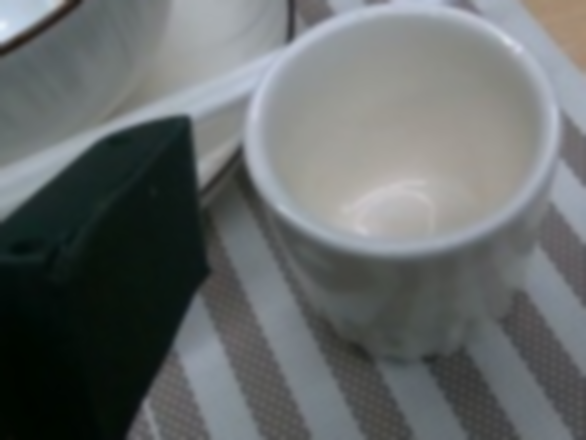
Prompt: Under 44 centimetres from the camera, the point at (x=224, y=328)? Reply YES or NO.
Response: YES

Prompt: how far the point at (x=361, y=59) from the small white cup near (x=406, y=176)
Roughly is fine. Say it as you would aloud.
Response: Four centimetres

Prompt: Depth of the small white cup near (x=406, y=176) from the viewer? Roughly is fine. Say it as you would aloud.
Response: Nineteen centimetres

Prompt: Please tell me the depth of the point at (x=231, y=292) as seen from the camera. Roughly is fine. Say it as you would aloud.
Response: Twenty centimetres

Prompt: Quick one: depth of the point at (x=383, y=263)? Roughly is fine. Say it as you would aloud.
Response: Thirteen centimetres

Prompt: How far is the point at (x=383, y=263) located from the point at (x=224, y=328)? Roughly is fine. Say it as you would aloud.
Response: Eight centimetres

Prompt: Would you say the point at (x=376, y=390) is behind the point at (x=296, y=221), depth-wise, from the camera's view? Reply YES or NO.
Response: YES

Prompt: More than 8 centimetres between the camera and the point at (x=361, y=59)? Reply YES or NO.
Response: YES

